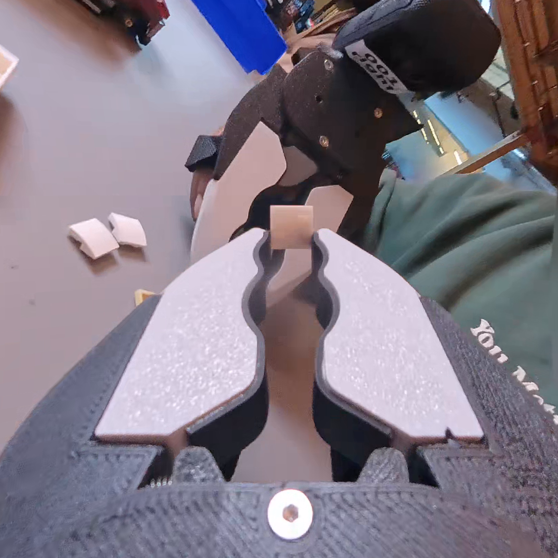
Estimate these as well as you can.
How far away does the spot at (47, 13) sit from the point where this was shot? 0.226 metres
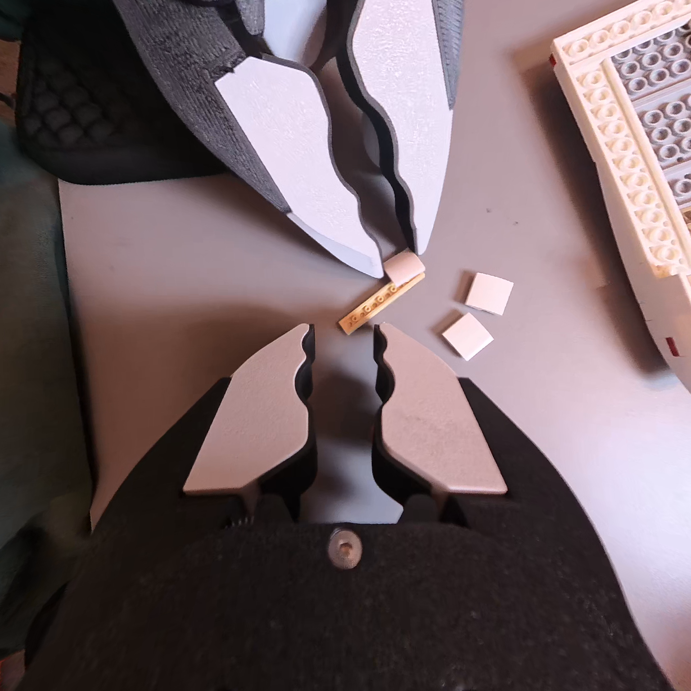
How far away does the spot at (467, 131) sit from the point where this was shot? 0.146 metres
